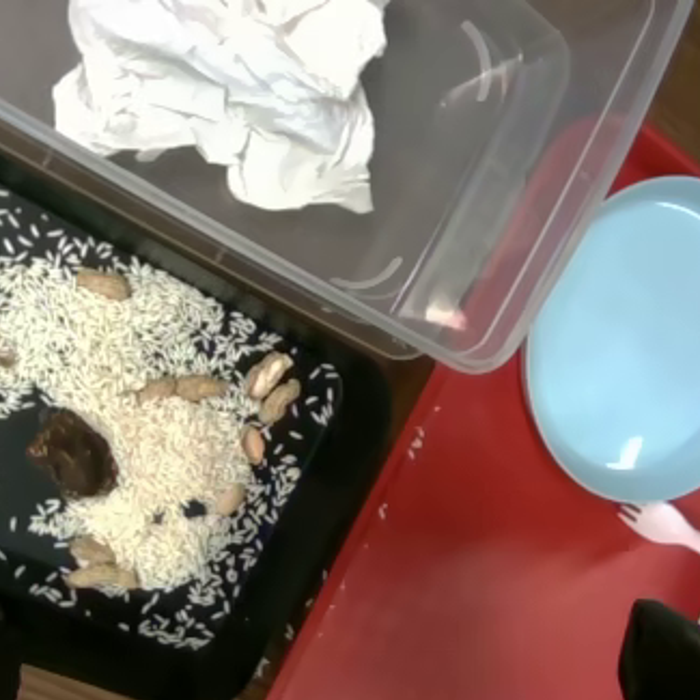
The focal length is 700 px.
Operator: How far are the gripper fingertips from the plate at [655, 341], in centimeters?
Robot: 38.0 cm
